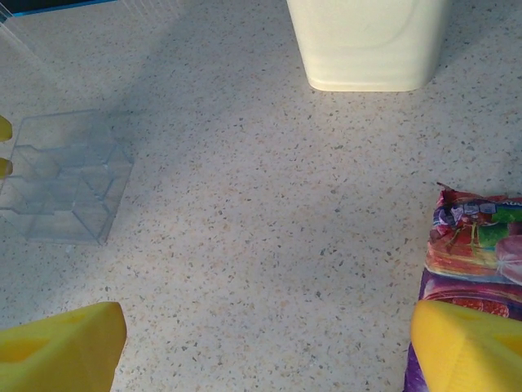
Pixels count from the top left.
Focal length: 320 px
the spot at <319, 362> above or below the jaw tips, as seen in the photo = below
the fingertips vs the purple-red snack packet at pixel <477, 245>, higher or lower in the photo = lower
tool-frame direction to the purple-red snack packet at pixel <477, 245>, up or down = down
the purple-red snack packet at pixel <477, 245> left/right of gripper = right
